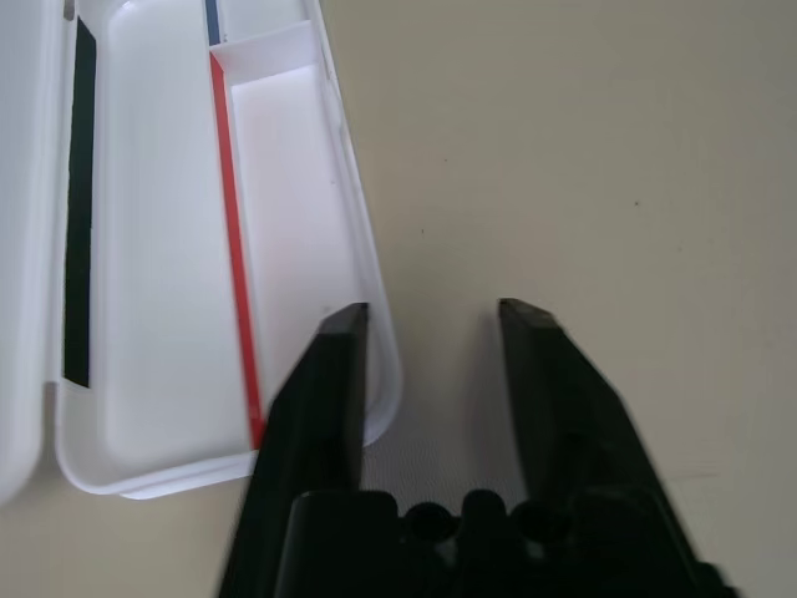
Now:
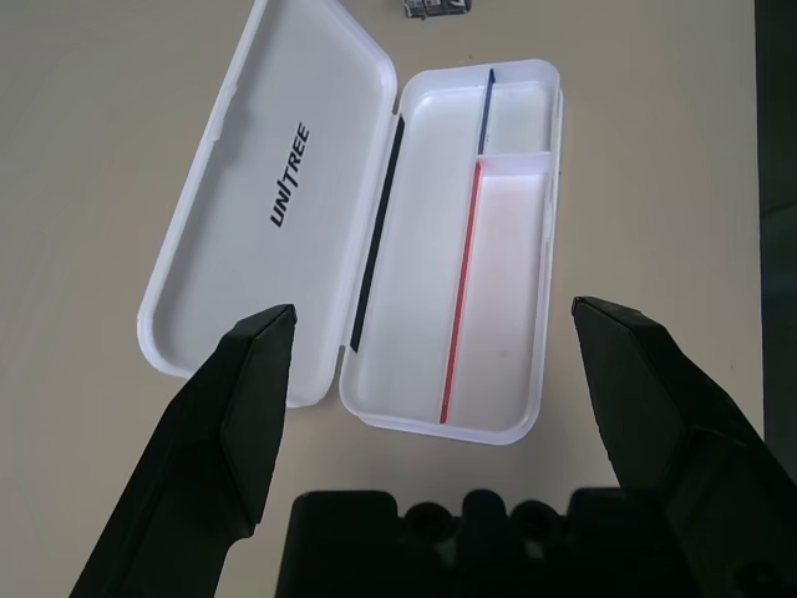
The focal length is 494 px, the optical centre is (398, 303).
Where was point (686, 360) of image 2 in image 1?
on the gripper
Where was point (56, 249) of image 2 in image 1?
out of view
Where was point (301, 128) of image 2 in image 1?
out of view
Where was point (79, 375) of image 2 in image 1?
out of view
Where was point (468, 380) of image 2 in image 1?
hidden
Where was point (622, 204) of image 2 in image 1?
[717, 274]
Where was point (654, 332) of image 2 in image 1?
on the gripper
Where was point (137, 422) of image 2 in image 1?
out of view
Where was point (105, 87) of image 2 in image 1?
out of view
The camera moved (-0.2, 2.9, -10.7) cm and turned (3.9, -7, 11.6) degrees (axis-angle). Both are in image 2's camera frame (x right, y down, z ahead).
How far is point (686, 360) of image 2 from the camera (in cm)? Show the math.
In image 1: it moves with the camera, so can't triangulate
Estimated depth ≈ 8.9 cm
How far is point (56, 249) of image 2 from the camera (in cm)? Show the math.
In image 1: out of view, so can't triangulate
Estimated depth ≈ 33.1 cm
